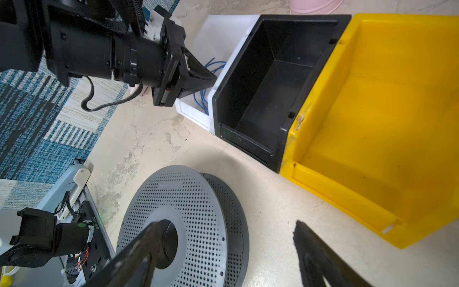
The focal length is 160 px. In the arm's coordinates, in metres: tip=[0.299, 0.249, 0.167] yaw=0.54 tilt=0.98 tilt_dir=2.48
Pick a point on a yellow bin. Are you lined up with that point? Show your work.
Yellow bin: at (372, 152)
Spot straight below the gripper: (278, 225)
Error right in the image ≈ 0.121 m
Error up in the image ≈ 0.075 m
Image right, in the arm's axes = (cos(yaw), sin(yaw)) = (cos(0.54), sin(0.54)) = (0.858, 0.514)
Image up, in the arm's axes = (-sin(yaw), cos(yaw)) = (-0.514, 0.858)
Move = error right × image right + error up × image up = 0.121 × (0.858, 0.514) + 0.075 × (-0.514, 0.858) = (0.065, 0.127) m
Target = tip + move = (0.299, 0.249) + (0.065, 0.127) = (0.364, 0.376) m
Distance to move = √(0.065² + 0.127²) = 0.143 m
Lined up (within 0.02 m)? 0.143 ≥ 0.02, so no
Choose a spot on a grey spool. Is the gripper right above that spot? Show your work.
Grey spool: at (180, 195)
Spot straight below the gripper: (278, 225)
Error right in the image ≈ -0.116 m
Error up in the image ≈ 0.037 m
Image right, in the arm's axes = (cos(yaw), sin(yaw)) = (cos(0.54), sin(0.54)) = (0.858, 0.514)
Image up, in the arm's axes = (-sin(yaw), cos(yaw)) = (-0.514, 0.858)
Move = error right × image right + error up × image up = -0.116 × (0.858, 0.514) + 0.037 × (-0.514, 0.858) = (-0.119, -0.028) m
Target = tip + move = (0.299, 0.249) + (-0.119, -0.028) = (0.180, 0.221) m
Distance to move = √((-0.119)² + (-0.028)²) = 0.122 m
Lined up (within 0.02 m)? 0.122 ≥ 0.02, so no
